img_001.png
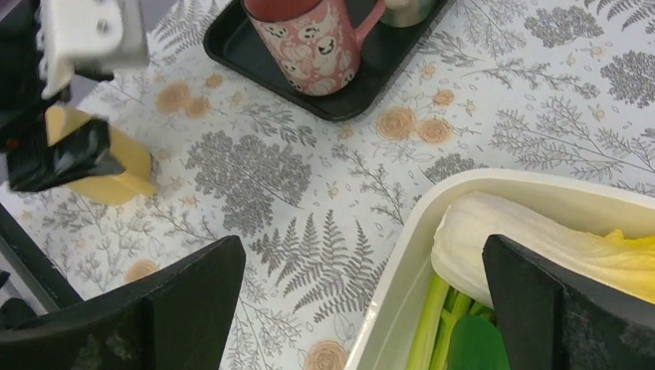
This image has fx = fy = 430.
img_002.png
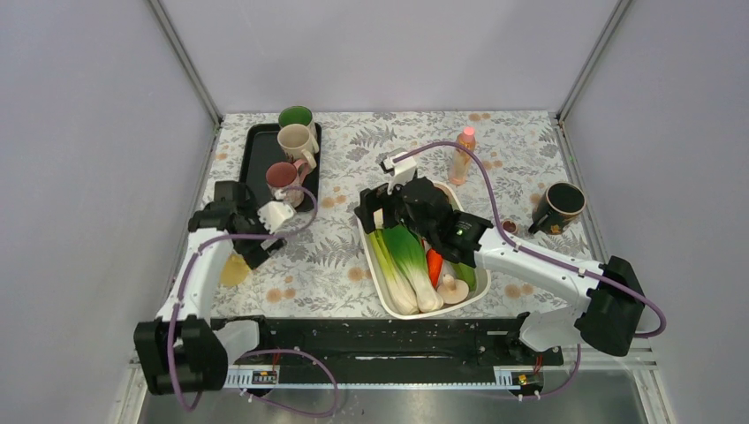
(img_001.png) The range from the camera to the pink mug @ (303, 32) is 0.381 meters.
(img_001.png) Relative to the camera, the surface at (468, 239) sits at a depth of 0.276 meters.
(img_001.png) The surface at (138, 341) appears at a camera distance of 0.086 meters.
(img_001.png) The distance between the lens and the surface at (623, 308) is 0.077 meters.
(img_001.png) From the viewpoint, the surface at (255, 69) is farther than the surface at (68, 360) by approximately 0.450 meters.
